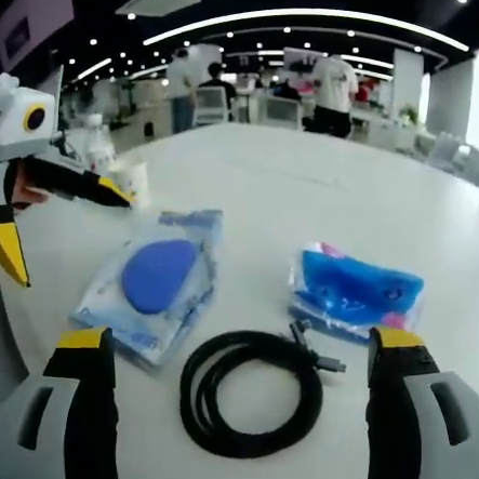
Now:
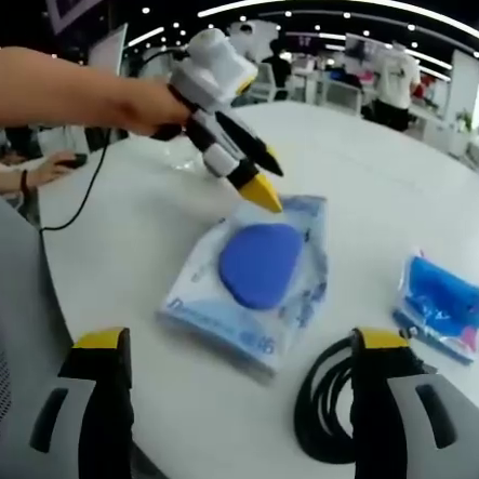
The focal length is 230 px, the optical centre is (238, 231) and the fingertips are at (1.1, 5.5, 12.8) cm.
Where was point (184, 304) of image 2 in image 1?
[90, 312]
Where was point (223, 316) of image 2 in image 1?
[120, 320]
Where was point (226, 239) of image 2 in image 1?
[129, 257]
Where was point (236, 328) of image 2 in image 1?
[129, 329]
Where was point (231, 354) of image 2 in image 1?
[128, 352]
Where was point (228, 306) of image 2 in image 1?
[126, 312]
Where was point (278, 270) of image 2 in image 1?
[169, 279]
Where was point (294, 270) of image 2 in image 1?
[186, 279]
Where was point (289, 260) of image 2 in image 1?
[181, 270]
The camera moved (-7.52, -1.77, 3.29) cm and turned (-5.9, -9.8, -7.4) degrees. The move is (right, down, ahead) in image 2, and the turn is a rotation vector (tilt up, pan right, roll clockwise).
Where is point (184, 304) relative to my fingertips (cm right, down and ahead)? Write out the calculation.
In image 1: (90, 312)
Lens distortion: too large to triangulate
Depth ≈ 17.9 cm
Right of the camera ≈ -4.4 cm
Down from the camera ≈ 6.0 cm
From the fingertips = (right, down, depth) − fingertips = (-4.4, 6.0, 17.9) − (1.1, 5.5, 12.8) = (-5.5, 0.5, 5.1) cm
Would the fingertips close on that exact spot? no
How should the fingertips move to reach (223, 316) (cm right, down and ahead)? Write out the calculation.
In image 1: (120, 320)
Lens distortion: too large to triangulate
Depth ≈ 17.7 cm
Right of the camera ≈ -1.2 cm
Down from the camera ≈ 6.9 cm
From the fingertips = (right, down, depth) − fingertips = (-1.2, 6.9, 17.7) − (1.1, 5.5, 12.8) = (-2.3, 1.4, 4.9) cm
Would the fingertips close on that exact spot? no
